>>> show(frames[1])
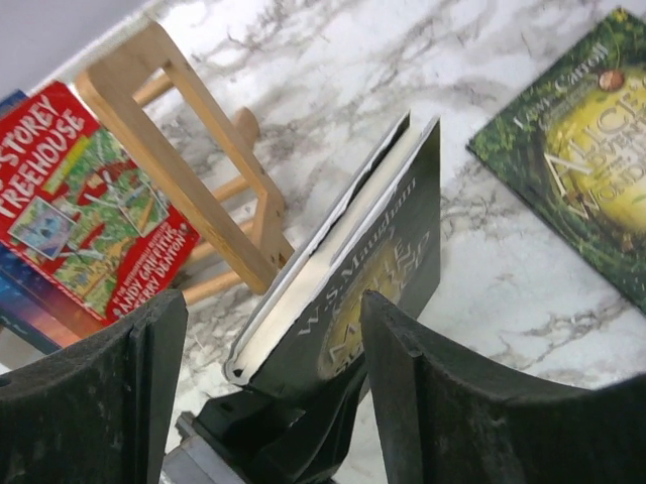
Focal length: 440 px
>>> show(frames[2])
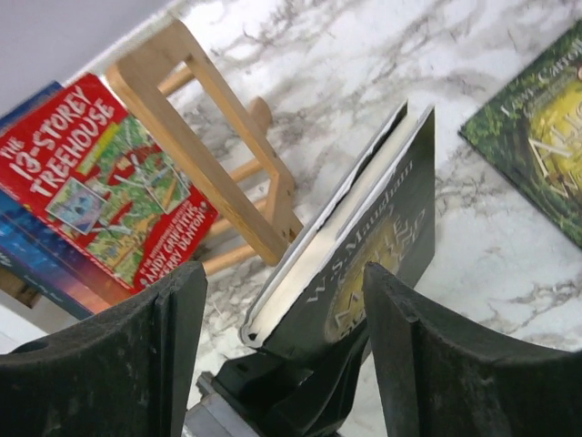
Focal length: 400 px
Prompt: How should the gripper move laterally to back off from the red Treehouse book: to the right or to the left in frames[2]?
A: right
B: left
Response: A

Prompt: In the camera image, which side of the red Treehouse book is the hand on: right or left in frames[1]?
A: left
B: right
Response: B

